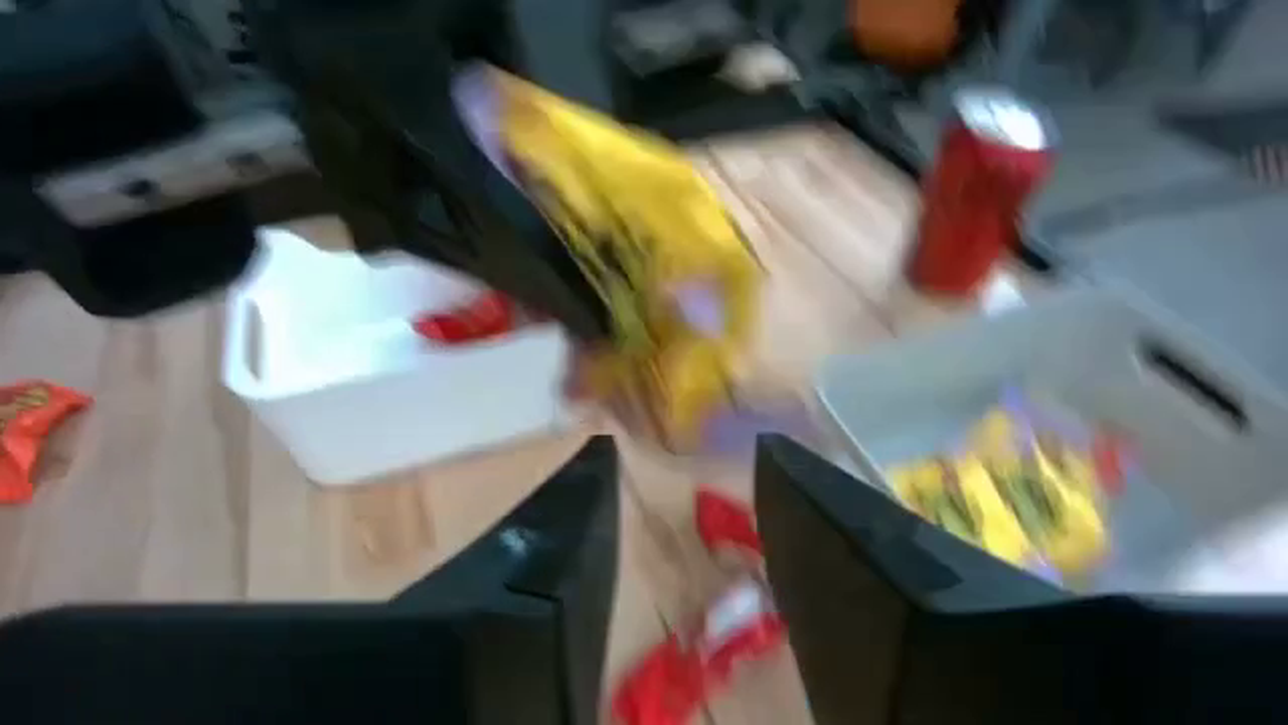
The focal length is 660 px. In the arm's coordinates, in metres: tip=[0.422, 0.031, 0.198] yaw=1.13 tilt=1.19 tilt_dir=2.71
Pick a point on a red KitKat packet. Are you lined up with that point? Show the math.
Red KitKat packet: at (37, 403)
Going straight down, the gripper lands: below the image
Error right in the image ≈ -0.344 m
Error up in the image ≈ 0.175 m
Image right, in the arm's axes = (cos(yaw), sin(yaw)) = (cos(1.13), sin(1.13)) = (0.427, 0.904)
Image up, in the arm's axes = (-sin(yaw), cos(yaw)) = (-0.904, 0.427)
Move = error right * image right + error up * image up = -0.344 * (0.427, 0.904) + 0.175 * (-0.904, 0.427) = (-0.305, -0.236) m
Goal = tip + move = (0.422, 0.031) + (-0.305, -0.236) = (0.117, -0.205) m
Distance to move = sqrt((-0.305)^2 + (-0.236)^2) = 0.386 m
Lined up (within 0.02 m)? 0.386 >= 0.02, so no
